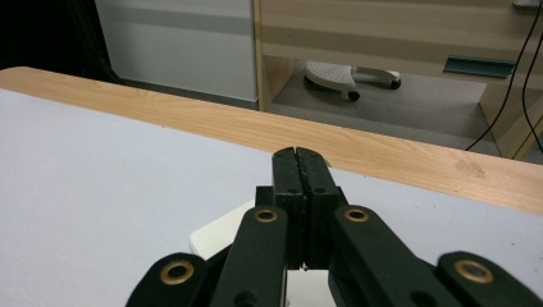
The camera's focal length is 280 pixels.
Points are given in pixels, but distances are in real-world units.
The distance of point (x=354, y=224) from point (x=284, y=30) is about 131.6 cm.
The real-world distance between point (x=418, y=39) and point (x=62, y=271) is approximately 127.7 cm.
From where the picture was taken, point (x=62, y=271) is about 16.2 cm away.
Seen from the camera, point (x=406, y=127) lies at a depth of 144.3 cm.
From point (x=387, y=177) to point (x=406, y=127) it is 133.9 cm.
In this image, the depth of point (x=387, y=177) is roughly 25.6 cm.
